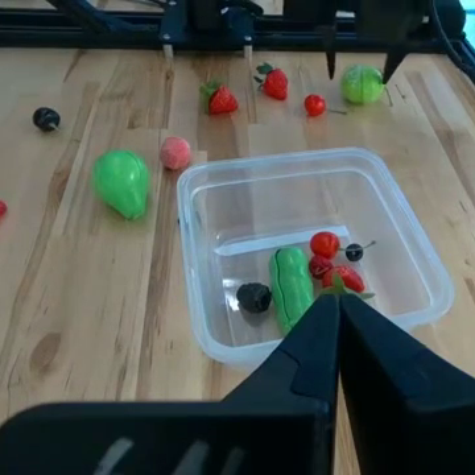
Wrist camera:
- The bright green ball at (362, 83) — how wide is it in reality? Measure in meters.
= 0.050
